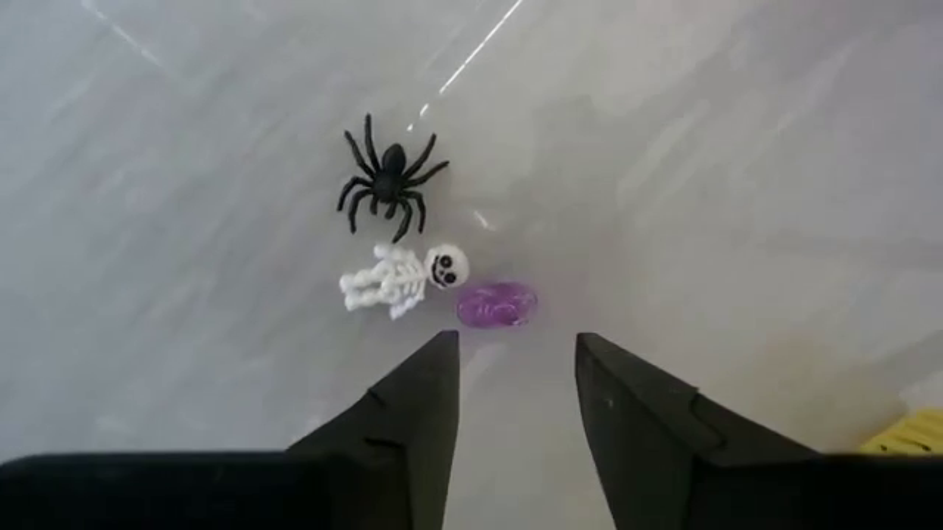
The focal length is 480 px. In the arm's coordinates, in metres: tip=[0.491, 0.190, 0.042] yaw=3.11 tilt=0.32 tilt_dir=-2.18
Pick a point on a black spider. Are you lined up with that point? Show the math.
Black spider: at (386, 171)
Where the gripper would land: (491, 326)
Error right in the image ~ -0.029 m
Error up in the image ~ 0.044 m
Image right, in the arm's axes = (cos(yaw), sin(yaw)) = (cos(3.11), sin(3.11)) = (-1.000, 0.032)
Image up, in the arm's axes = (-sin(yaw), cos(yaw)) = (-0.032, -1.000)
Move = error right * image right + error up * image up = -0.029 * (-1.000, 0.032) + 0.044 * (-0.032, -1.000) = (0.028, -0.045) m
Target = tip + move = (0.491, 0.190) + (0.028, -0.045) = (0.519, 0.145) m
Length of the move = sqrt(0.028**2 + (-0.045)**2) = 0.053 m
Lined up (within 0.02 m)? 0.053 >= 0.02, so no
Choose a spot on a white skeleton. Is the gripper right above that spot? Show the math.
White skeleton: at (401, 277)
Where the gripper would land: (491, 326)
Error right in the image ~ -0.026 m
Error up in the image ~ 0.015 m
Image right, in the arm's axes = (cos(yaw), sin(yaw)) = (cos(3.11), sin(3.11)) = (-1.000, 0.032)
Image up, in the arm's axes = (-sin(yaw), cos(yaw)) = (-0.032, -1.000)
Move = error right * image right + error up * image up = -0.026 * (-1.000, 0.032) + 0.015 * (-0.032, -1.000) = (0.026, -0.016) m
Target = tip + move = (0.491, 0.190) + (0.026, -0.016) = (0.517, 0.174) m
Length of the move = sqrt(0.026**2 + (-0.016)**2) = 0.031 m
Lined up (within 0.02 m)? 0.031 >= 0.02, so no
